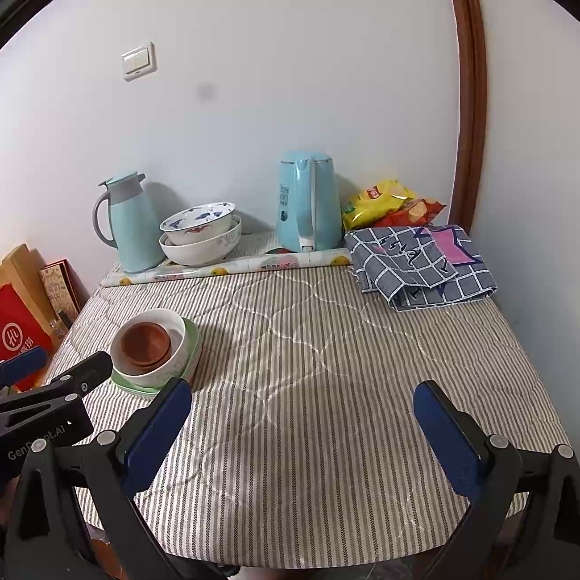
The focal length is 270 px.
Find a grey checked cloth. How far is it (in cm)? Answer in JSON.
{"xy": [415, 267], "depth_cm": 48.1}
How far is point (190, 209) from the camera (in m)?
0.631
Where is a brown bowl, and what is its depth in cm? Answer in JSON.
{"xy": [145, 343], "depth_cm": 34.4}
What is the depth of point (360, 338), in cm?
40.9
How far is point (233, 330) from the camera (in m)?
0.435
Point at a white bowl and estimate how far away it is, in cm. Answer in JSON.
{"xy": [204, 252], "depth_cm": 52.8}
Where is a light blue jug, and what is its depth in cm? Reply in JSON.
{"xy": [308, 224], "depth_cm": 49.7}
